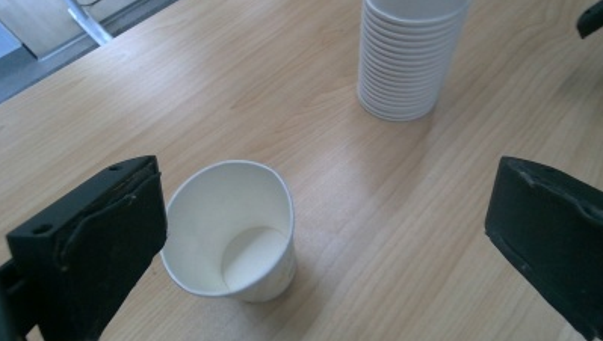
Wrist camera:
Q: Of the spot at pixel (x=271, y=258) and the spot at pixel (x=114, y=112), which is a longer way from the camera? Answer in a sentence.
A: Given the spot at pixel (x=271, y=258) and the spot at pixel (x=114, y=112), the farther one from the lens is the spot at pixel (x=114, y=112).
Q: Of the spot at pixel (x=469, y=270) and the spot at pixel (x=41, y=94), which is a longer way from the camera? Answer in a sentence.
A: Given the spot at pixel (x=469, y=270) and the spot at pixel (x=41, y=94), the farther one from the lens is the spot at pixel (x=41, y=94).
Q: Of the spot at pixel (x=204, y=311) and the spot at pixel (x=378, y=77), which is a longer way from the camera? Answer in a sentence.
A: Given the spot at pixel (x=204, y=311) and the spot at pixel (x=378, y=77), the farther one from the lens is the spot at pixel (x=378, y=77).
Q: Could you estimate how far the spot at pixel (x=328, y=335) is from the camera? Answer in a sentence.
A: Relative to the camera, the spot at pixel (x=328, y=335) sits at a depth of 20.7 cm.
Q: Work out how far the spot at pixel (x=469, y=270) is from the spot at pixel (x=271, y=258). Answer in a sentence.
A: The segment joining the spot at pixel (x=469, y=270) and the spot at pixel (x=271, y=258) has a length of 13.6 cm.
